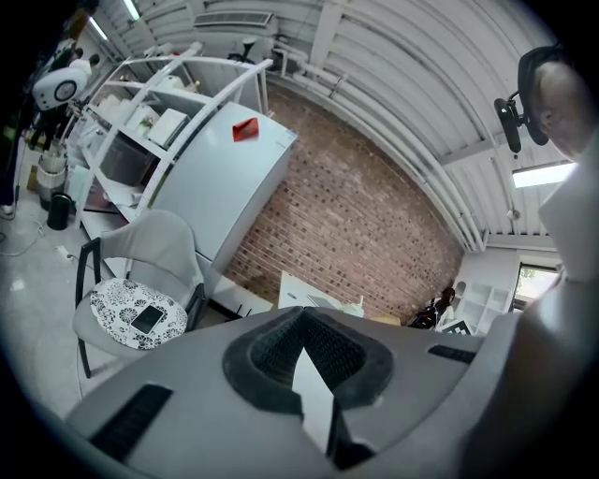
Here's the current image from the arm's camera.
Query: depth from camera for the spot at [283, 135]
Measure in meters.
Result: 0.712 m
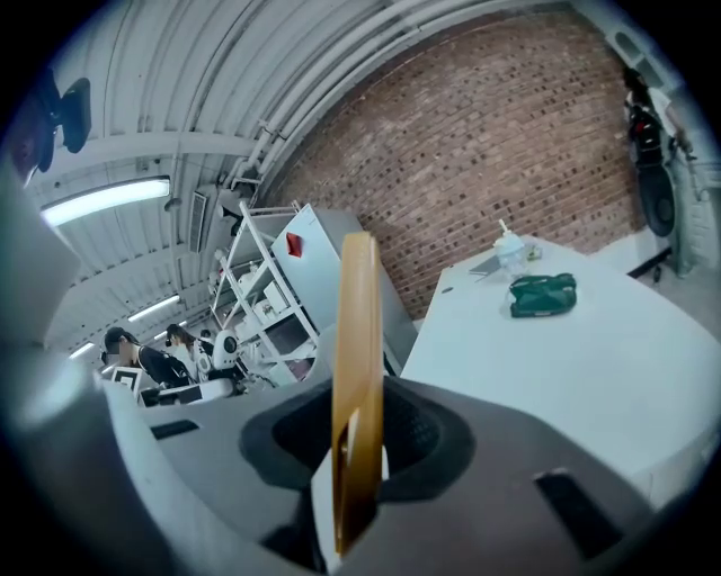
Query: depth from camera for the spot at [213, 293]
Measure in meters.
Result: 2.586 m
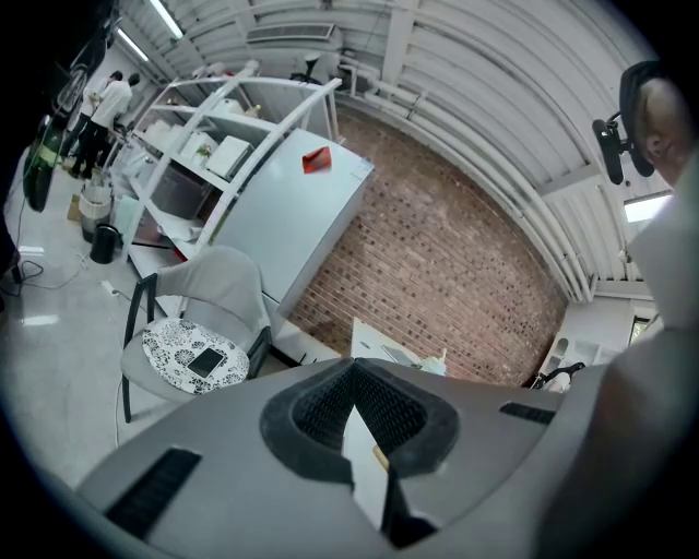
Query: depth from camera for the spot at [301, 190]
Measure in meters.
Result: 0.760 m
